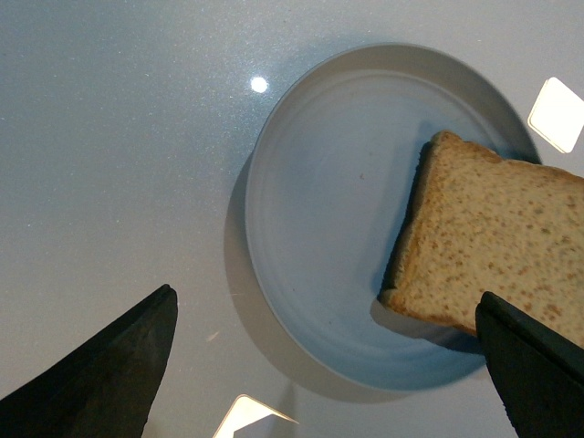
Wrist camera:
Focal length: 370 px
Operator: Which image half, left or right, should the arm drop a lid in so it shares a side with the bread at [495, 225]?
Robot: right
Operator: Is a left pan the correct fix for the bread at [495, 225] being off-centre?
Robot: no
